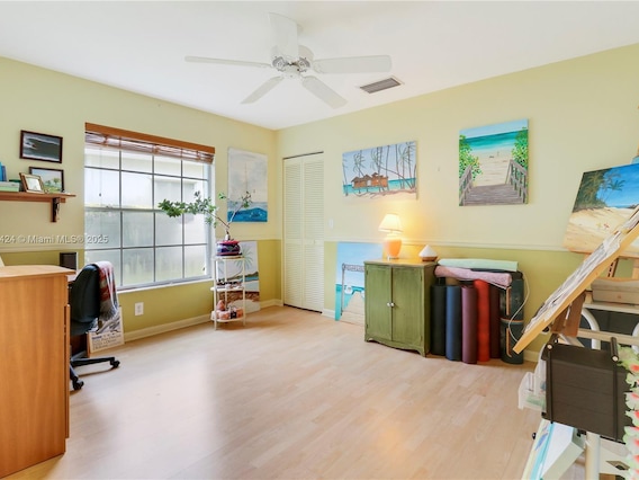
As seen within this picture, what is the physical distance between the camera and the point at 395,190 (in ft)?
12.9

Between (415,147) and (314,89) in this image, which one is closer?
(314,89)

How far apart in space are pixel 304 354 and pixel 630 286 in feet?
8.23

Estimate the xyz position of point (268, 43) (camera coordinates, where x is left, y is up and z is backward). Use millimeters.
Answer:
(400, 1543, -2660)

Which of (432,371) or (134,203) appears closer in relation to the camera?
(432,371)

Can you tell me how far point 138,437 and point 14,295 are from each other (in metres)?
1.03

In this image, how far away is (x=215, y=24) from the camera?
7.89 ft

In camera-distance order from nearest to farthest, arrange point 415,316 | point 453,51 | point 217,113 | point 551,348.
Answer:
point 551,348, point 453,51, point 415,316, point 217,113

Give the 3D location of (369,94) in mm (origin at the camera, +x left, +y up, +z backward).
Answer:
(-549, 1587, -3670)

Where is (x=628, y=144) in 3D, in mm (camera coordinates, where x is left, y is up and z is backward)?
(-2458, 756, -2651)

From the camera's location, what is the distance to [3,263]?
2.87 meters

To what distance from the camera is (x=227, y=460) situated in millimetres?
1784

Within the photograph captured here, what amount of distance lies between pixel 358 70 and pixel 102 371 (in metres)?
3.21

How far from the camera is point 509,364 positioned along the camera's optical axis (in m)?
2.96

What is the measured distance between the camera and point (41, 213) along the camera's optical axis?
123 inches

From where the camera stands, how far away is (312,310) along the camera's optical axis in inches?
192

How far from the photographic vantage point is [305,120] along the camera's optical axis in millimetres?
4628

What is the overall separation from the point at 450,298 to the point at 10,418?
3092 mm

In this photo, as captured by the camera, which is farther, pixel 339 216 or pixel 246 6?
pixel 339 216

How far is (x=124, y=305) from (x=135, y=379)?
3.83 feet

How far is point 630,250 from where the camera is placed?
2.25m

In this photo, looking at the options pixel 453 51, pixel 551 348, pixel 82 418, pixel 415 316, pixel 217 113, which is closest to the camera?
pixel 551 348

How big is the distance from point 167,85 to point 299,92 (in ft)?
4.42
